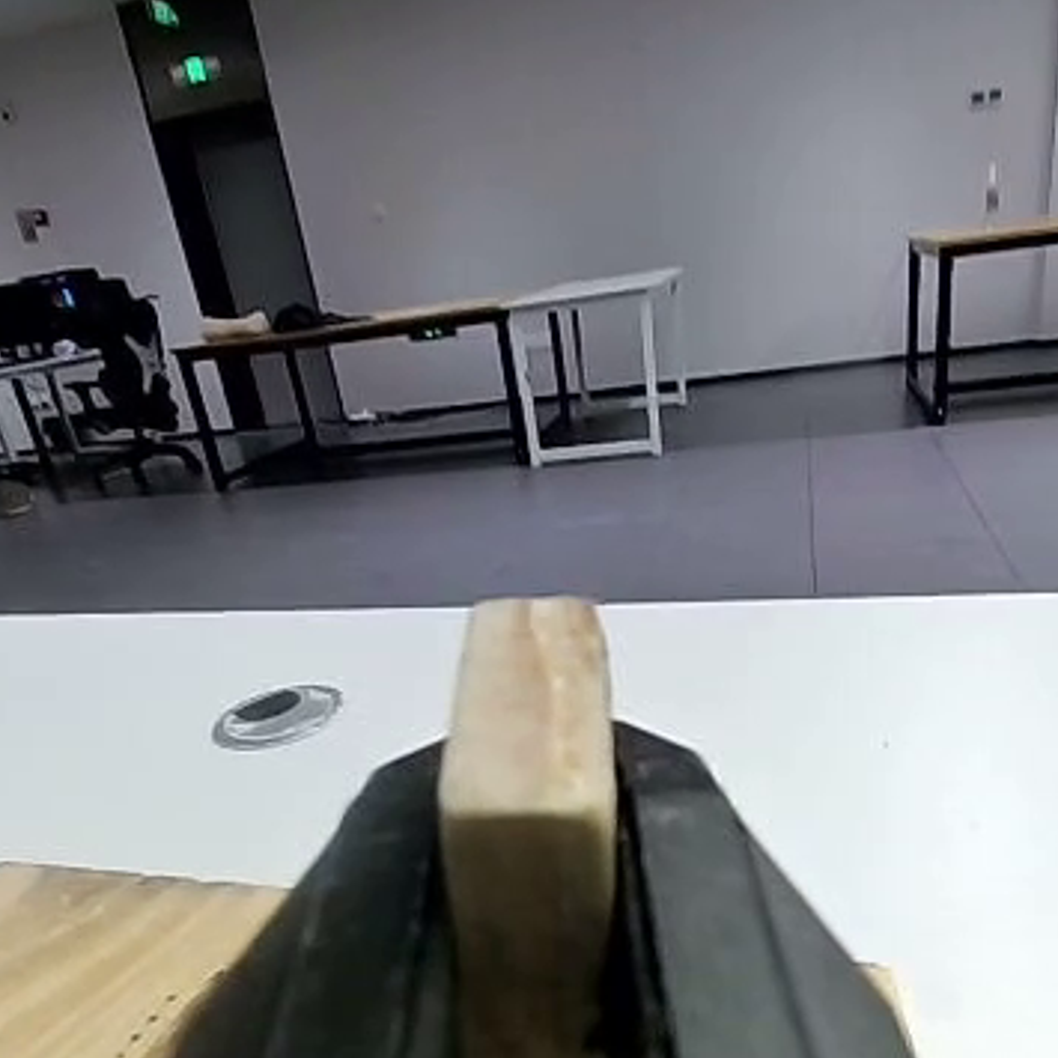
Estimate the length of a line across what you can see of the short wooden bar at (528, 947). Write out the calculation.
Actual size ≈ 1.1 cm
Opposite edges: (455, 948), (607, 946)
Size in the image = √((607 − 455)² + (948 − 946)²) = 152 px
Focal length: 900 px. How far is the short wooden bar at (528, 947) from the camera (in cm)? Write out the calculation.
Distance = focal length × actual size / size in the image = 900 × 1.1 / 152 = 6.5 cm
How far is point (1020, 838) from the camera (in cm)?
22.2
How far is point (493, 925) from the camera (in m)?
0.067
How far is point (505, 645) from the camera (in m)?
0.086
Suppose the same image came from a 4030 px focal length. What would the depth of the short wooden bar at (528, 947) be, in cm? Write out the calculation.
Distance = focal length × actual size / size in the image = 4030 × 1.1 / 152 = 29.2 cm
